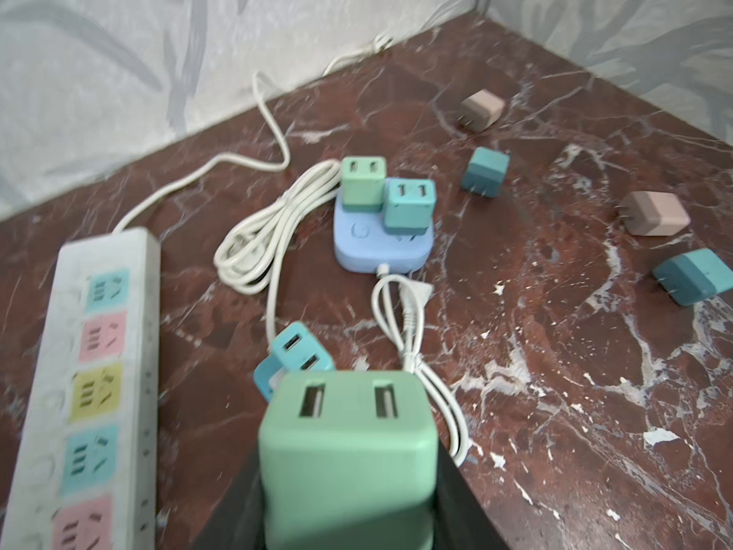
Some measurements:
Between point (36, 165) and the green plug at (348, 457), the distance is 51.2 cm.
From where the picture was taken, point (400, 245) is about 29.9 cm away.
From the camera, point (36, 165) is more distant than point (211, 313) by 6.4 cm.
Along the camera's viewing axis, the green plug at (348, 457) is 6.5 cm out.
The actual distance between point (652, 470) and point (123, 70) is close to 63.2 cm.
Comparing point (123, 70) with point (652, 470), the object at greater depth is point (123, 70).
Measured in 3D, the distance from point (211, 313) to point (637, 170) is 52.5 cm.
